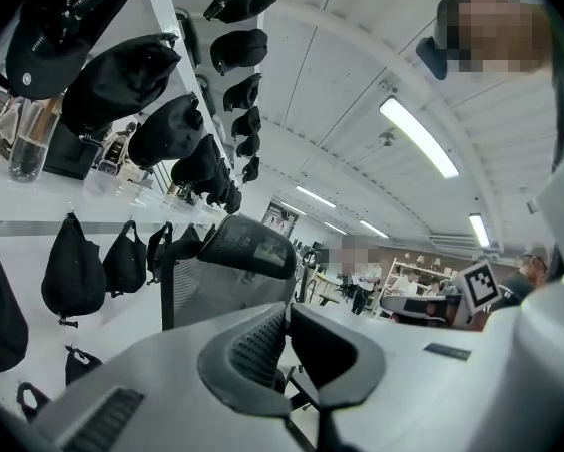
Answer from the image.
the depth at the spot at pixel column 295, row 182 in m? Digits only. 4.65
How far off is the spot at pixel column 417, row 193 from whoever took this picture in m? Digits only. 2.36
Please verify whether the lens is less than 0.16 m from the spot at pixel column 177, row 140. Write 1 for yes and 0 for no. 0
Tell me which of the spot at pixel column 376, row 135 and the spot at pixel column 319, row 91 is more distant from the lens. spot at pixel column 376, row 135
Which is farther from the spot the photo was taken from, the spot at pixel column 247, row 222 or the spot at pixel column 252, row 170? spot at pixel column 252, row 170
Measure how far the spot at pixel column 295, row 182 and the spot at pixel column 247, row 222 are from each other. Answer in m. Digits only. 4.39
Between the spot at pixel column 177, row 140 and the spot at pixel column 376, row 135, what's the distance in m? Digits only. 2.41
